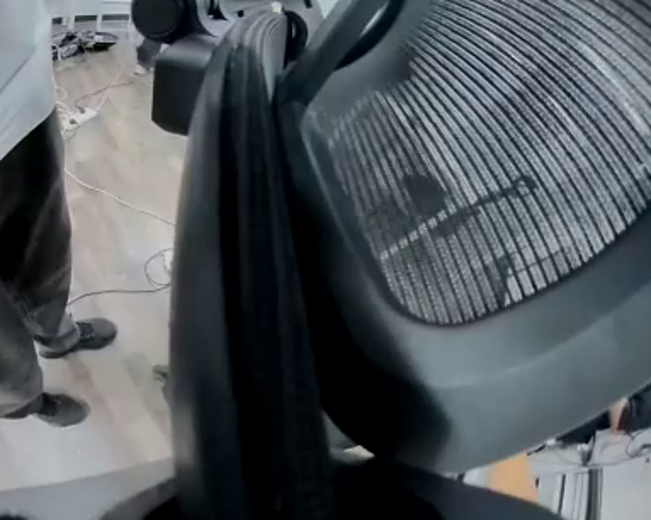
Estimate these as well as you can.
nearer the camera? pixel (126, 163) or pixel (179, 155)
pixel (126, 163)

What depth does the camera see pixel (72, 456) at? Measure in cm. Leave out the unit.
43

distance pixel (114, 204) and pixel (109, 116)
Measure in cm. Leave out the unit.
78

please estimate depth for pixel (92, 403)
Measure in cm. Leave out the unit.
58

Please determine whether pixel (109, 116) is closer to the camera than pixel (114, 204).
No

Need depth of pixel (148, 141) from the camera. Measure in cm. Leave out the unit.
134

